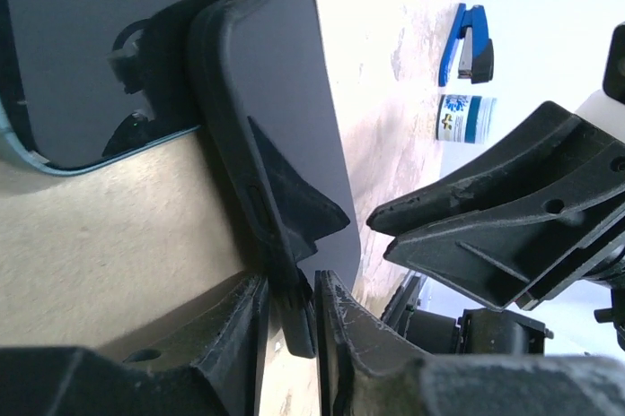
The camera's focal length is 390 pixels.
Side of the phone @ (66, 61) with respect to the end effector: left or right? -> left
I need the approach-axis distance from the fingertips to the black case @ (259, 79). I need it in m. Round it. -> 0.02 m
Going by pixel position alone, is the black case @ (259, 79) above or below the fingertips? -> above
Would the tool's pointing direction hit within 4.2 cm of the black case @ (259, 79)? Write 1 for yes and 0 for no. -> 0
